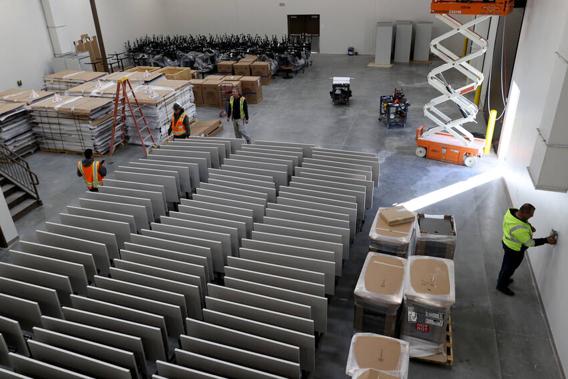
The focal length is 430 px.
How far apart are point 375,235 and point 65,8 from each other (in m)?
16.8

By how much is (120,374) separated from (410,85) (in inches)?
606

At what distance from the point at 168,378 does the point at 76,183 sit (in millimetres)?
7613

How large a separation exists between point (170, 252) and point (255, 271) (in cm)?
117

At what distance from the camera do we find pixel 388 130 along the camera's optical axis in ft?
41.2

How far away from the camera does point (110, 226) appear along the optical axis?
6457 millimetres

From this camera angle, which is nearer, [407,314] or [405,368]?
[405,368]

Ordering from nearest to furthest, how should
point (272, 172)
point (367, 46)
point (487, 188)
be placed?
point (272, 172), point (487, 188), point (367, 46)

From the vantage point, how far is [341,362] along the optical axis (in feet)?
17.5

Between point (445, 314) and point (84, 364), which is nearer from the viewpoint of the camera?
point (84, 364)

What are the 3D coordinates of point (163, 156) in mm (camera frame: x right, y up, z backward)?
(-2444, 676, -8552)

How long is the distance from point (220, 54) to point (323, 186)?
14.2 m

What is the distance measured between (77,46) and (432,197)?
52.4 ft

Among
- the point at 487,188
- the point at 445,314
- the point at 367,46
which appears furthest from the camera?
the point at 367,46

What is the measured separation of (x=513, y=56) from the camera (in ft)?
34.0

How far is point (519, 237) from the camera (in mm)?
5773

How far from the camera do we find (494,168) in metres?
10.2

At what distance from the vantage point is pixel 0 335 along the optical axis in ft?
14.9

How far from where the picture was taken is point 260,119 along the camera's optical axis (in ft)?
45.1

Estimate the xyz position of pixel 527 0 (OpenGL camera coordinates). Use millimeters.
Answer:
(4968, 3854, -8876)

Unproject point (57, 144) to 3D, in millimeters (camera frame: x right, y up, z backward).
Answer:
(-6482, 1297, -11966)

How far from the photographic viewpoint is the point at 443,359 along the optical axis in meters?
5.23

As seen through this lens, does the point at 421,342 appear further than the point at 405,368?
Yes
